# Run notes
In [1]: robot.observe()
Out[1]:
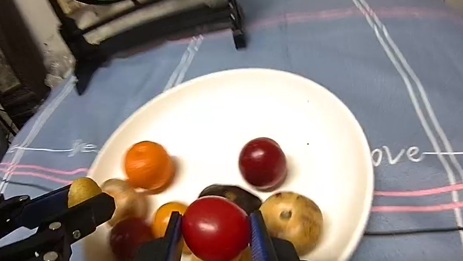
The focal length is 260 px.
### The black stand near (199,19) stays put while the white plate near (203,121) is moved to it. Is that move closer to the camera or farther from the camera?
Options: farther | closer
farther

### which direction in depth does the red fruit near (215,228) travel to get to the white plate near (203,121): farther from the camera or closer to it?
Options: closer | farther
farther

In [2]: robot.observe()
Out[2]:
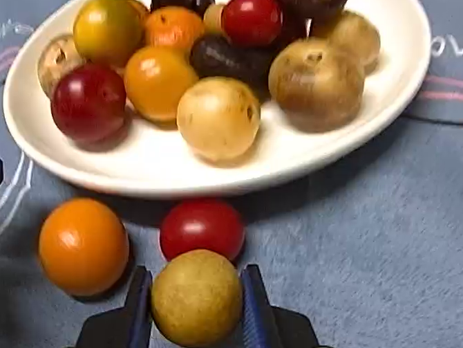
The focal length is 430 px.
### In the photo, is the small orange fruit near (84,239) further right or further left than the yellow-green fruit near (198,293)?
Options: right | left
left

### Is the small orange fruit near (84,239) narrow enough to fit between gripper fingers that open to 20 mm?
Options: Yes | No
No

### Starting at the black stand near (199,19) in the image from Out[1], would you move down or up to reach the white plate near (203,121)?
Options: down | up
down

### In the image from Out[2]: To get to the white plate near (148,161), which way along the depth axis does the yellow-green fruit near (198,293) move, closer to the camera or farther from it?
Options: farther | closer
farther

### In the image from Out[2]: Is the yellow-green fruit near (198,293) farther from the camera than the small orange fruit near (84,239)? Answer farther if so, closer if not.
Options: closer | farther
closer

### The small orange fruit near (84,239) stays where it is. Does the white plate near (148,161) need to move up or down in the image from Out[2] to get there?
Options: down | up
down

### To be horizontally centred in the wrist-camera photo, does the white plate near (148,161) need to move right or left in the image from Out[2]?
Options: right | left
right

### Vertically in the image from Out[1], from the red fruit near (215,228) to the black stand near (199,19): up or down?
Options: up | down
up

